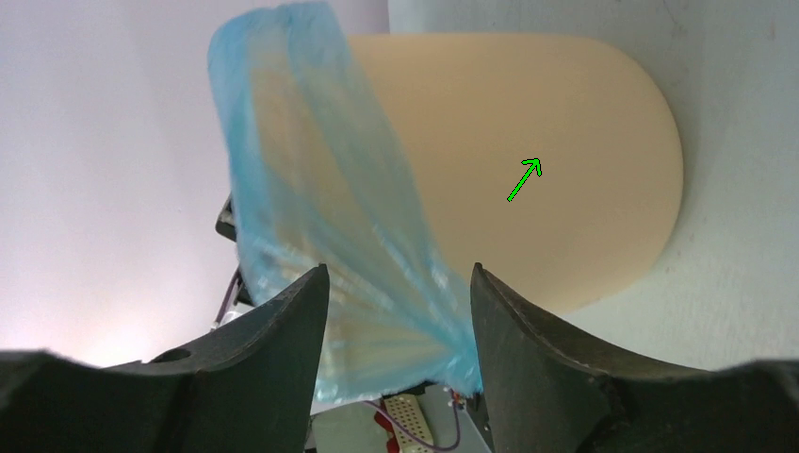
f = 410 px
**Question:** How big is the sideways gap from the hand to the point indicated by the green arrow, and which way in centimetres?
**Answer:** right: 7.1 cm

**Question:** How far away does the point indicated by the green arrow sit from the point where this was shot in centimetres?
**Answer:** about 21.0 cm

